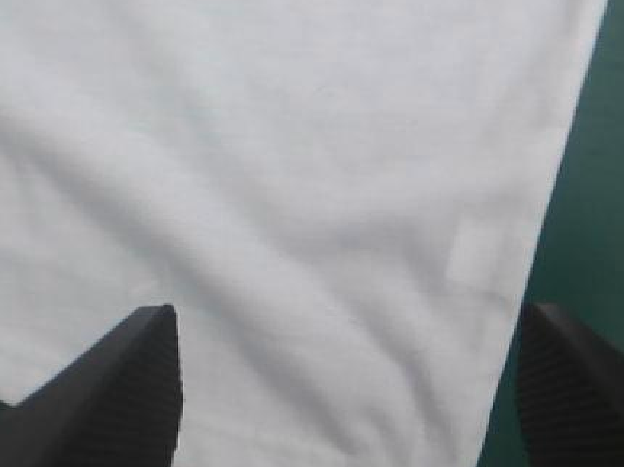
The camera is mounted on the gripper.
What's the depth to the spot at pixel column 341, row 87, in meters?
0.222 meters
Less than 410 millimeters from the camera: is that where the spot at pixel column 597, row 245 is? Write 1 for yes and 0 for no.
1
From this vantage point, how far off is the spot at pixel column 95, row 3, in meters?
0.234 meters
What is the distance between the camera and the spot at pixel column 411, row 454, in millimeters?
226 millimeters
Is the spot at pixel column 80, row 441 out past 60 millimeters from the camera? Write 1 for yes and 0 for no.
1
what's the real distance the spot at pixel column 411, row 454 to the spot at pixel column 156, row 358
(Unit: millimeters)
136 millimeters
